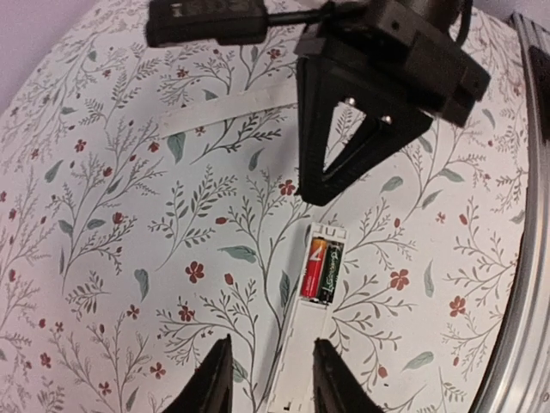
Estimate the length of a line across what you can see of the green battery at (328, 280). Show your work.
Physical size ~ 4.4 cm
Edge pixels: (324, 302), (336, 243)
Apparent size = sqrt((336 - 324)**2 + (302 - 243)**2) = 60 px
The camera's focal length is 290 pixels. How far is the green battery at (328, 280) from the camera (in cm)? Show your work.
Distance from the camera = focal length * physical size / apparent size = 290 * 4.4 / 60 = 21.3 cm
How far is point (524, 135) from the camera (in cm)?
25.7
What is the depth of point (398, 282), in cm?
21.9
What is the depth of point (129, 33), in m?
0.335
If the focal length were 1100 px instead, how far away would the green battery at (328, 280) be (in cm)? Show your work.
Distance from the camera = focal length * physical size / apparent size = 1100 * 4.4 / 60 = 80.7 cm
